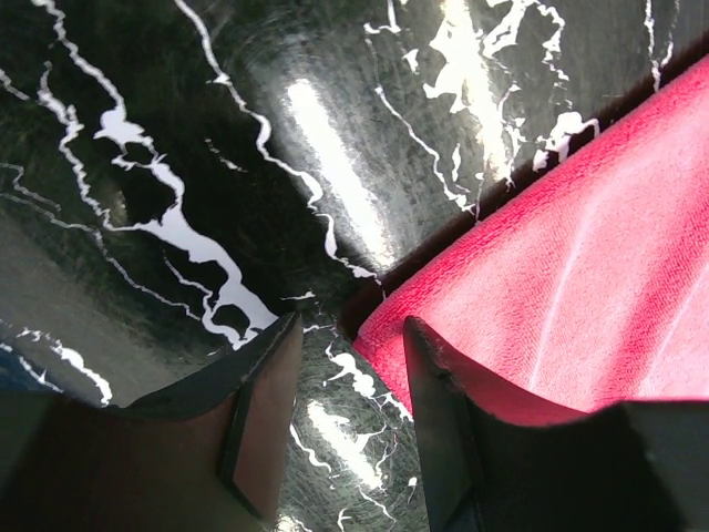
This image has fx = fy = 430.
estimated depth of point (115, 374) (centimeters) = 13.8
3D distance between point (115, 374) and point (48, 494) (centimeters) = 11.5
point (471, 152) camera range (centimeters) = 14.7
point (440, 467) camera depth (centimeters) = 9.1
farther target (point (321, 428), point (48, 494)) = point (321, 428)
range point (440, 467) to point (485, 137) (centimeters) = 10.6
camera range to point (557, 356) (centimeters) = 20.0
